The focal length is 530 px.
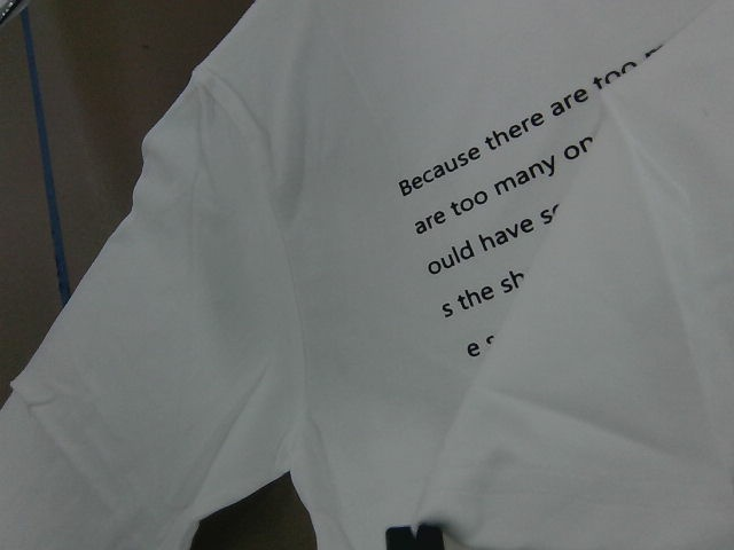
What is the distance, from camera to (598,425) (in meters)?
0.20

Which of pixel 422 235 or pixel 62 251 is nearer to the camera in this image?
pixel 422 235

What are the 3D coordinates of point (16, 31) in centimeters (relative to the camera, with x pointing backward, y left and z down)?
(-45.7, 30.5, -21.0)

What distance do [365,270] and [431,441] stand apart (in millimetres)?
95

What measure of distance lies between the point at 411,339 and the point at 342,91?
149mm

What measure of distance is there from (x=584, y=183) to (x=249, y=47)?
0.756ft

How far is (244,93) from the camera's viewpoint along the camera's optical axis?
339 mm

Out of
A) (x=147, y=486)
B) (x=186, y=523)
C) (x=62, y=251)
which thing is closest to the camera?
(x=186, y=523)

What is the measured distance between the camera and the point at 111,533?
344 mm

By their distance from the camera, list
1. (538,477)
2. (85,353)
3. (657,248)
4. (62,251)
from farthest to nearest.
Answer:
(62,251) → (85,353) → (657,248) → (538,477)

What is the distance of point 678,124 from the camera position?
0.22 meters

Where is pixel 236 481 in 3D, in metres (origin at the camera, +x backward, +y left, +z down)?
(-0.303, 0.075, 0.119)

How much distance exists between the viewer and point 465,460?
19.0cm

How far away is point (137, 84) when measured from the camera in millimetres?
383

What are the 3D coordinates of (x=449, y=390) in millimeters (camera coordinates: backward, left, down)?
(-261, -40, 58)

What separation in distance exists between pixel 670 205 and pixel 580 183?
0.117 ft

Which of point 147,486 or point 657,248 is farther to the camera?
point 147,486

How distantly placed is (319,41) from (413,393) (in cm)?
21.3

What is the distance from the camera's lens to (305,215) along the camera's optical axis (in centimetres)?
30.9

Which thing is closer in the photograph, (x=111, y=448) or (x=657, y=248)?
(x=657, y=248)

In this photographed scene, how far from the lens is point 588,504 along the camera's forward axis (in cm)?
19.3

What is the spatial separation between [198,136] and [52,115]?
161mm

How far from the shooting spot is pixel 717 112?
21.9cm
